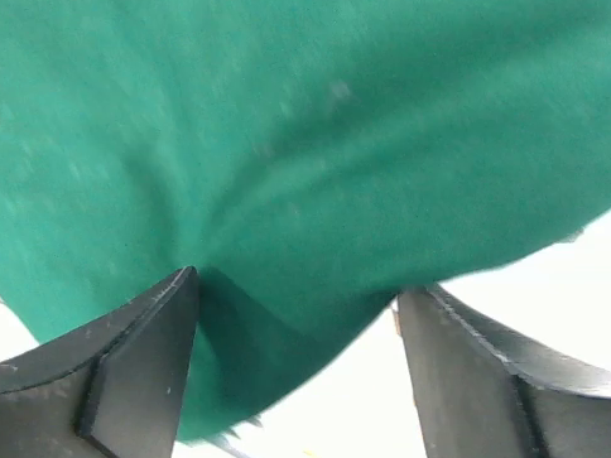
Input: Distance of point column 306, row 66 from camera < 4 inches?
Output: no
Input: For my depth test, please say which of point column 572, row 8 and point column 27, row 114 is the farther object.
Output: point column 27, row 114
Input: quick q: point column 91, row 14 under 2.6 inches from the cam?
Output: no
Input: How far off is point column 27, row 114 from point column 572, row 8? A rough figure will do. Say it as you would aloud.
Output: six inches
Input: Please compute the straight-line distance between point column 73, row 427 and point column 543, row 201. A rough figure will do. Say it as you would aloud.
Output: four inches
Input: I'm checking: point column 543, row 201 further than 8 inches from the camera?
Output: no
